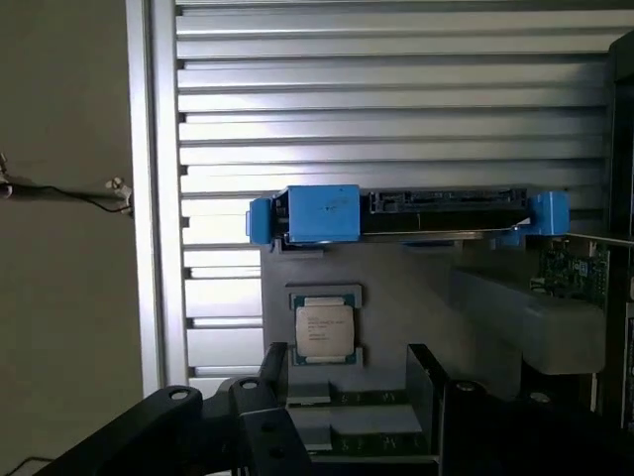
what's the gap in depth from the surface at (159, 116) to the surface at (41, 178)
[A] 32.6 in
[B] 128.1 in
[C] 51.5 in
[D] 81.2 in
[A]
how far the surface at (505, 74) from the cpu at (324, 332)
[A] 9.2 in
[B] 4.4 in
[A]
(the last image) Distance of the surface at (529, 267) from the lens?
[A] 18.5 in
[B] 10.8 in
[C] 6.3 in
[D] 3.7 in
[B]
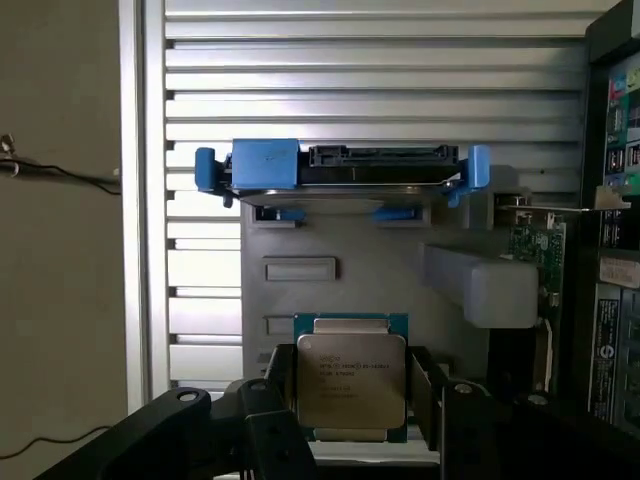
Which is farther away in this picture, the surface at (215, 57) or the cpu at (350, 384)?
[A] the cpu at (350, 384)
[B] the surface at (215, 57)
[B]
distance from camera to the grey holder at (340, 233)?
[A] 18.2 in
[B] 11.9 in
[B]
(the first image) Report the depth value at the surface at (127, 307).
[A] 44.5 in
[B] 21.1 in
[A]
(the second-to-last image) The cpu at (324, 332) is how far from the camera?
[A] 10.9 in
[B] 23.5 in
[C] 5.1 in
[A]
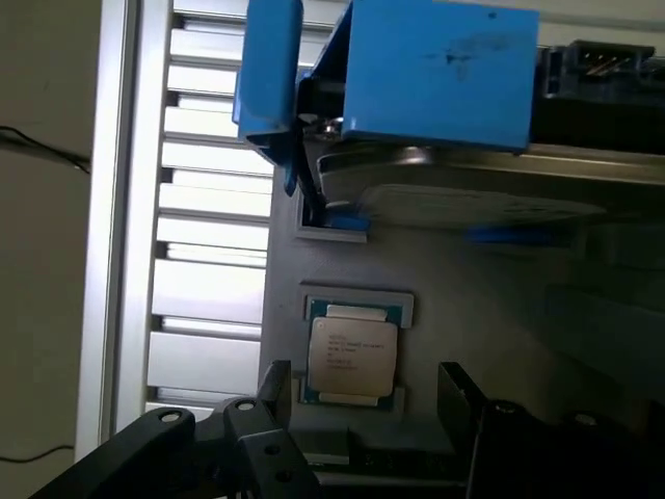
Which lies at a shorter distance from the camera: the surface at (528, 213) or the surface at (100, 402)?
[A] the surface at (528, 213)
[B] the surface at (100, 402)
[A]
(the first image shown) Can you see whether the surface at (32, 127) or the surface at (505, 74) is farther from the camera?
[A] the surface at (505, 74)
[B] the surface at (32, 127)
[B]
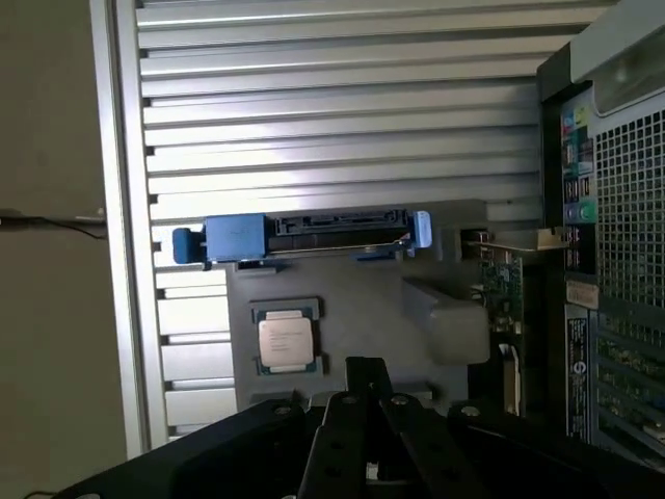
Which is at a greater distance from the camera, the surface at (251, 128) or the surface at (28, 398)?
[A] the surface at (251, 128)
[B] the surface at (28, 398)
[B]
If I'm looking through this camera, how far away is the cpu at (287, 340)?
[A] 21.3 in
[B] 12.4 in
[B]
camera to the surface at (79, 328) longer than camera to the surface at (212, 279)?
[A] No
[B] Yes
[B]
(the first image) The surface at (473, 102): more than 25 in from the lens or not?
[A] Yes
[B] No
[B]
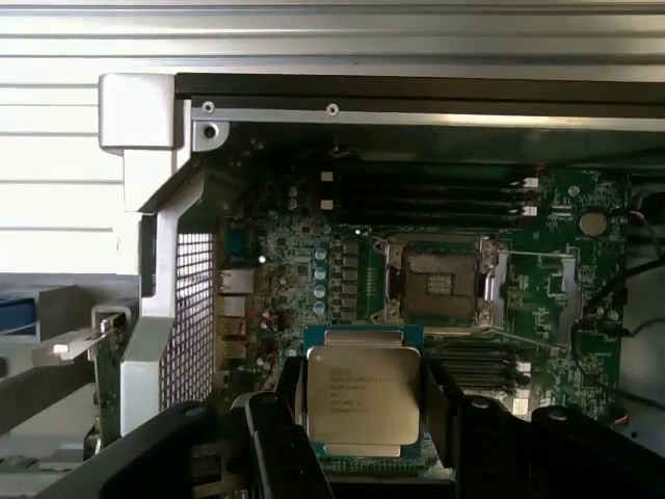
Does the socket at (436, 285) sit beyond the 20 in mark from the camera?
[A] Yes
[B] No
[B]
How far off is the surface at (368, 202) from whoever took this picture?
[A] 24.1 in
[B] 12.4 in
[B]
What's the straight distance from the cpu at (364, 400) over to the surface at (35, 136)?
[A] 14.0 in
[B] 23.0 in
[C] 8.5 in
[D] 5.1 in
[A]
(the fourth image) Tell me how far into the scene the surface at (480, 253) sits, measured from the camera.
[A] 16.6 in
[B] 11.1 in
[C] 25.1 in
[B]
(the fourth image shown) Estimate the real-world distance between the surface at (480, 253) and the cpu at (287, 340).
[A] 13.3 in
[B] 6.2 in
[B]
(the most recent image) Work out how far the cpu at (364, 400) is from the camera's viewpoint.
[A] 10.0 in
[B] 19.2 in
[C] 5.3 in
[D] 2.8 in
[C]
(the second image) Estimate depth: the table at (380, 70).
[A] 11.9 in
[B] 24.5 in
[A]
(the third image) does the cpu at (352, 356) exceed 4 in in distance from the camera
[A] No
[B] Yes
[B]
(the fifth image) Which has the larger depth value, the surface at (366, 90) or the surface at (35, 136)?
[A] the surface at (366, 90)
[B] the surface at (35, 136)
[B]
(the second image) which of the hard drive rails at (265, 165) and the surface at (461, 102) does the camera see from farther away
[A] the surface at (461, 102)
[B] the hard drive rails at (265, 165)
[A]
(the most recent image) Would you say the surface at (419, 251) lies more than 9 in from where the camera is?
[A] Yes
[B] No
[A]
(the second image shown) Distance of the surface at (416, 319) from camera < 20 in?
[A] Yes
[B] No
[A]
